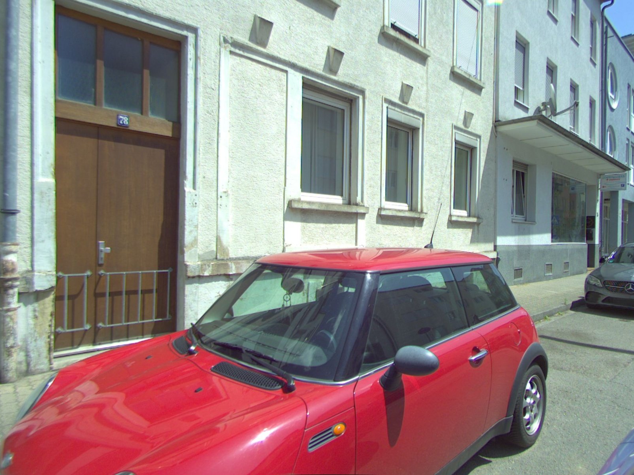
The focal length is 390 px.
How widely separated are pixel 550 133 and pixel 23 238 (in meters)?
11.4

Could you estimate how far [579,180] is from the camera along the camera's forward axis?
1655cm

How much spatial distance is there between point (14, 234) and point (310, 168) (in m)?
4.38

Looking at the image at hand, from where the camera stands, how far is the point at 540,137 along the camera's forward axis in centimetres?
1063

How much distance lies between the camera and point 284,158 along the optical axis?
229 inches

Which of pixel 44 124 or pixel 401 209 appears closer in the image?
pixel 44 124

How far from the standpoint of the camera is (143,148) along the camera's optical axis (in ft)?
15.4

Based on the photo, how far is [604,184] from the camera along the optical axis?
15.9m

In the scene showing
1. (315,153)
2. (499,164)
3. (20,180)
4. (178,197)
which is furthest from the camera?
(499,164)

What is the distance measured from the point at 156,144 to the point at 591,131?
16.9 metres

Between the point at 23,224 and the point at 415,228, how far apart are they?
6.21m

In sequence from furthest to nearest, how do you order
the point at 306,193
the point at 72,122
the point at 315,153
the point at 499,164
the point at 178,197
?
the point at 499,164
the point at 315,153
the point at 306,193
the point at 178,197
the point at 72,122

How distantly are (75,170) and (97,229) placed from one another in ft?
2.08

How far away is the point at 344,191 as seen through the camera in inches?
271

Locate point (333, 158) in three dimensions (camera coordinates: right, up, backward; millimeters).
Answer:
(316, 1426, -7321)

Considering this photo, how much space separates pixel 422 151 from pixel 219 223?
4.67 m

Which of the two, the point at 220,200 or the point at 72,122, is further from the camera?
the point at 220,200

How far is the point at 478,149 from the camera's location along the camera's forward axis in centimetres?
946

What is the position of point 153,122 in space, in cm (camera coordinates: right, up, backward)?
(-193, 131, -470)

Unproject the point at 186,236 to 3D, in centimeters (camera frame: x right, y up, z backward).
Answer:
(-159, 1, -483)

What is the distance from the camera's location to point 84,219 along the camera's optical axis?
434 centimetres

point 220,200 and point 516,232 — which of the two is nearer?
point 220,200

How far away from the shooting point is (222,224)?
5.13m
